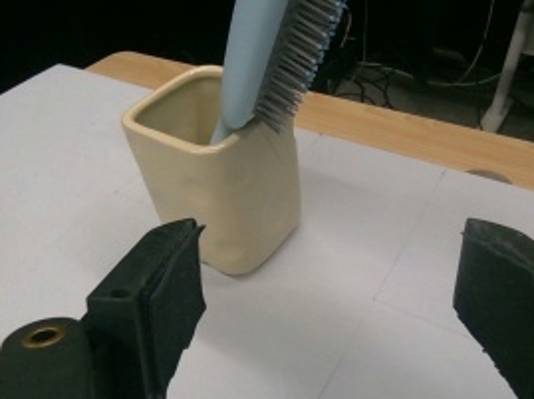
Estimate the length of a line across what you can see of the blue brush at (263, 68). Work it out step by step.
Actual span ~ 4.0 cm
Edge pixels: (224, 60), (312, 78)
Apparent span = sqrt((312 - 224)**2 + (78 - 60)**2) = 90 px
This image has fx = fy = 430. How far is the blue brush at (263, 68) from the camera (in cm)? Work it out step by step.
Distance from the camera = focal length * actual span / apparent span = 430 * 4.0 / 90 = 19.1 cm
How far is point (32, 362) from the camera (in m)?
0.060
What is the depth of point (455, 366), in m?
0.241
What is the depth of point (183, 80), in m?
0.278
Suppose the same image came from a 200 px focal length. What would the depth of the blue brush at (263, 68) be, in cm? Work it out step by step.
Distance from the camera = focal length * actual span / apparent span = 200 * 4.0 / 90 = 8.9 cm
